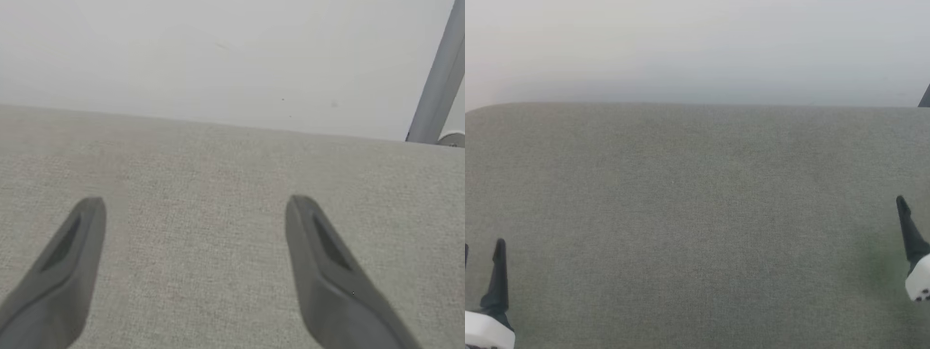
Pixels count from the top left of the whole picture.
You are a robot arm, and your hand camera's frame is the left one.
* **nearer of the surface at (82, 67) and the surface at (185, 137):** the surface at (185, 137)
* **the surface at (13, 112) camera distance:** 397 mm
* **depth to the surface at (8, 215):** 285 mm
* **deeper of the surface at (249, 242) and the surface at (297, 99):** the surface at (297, 99)
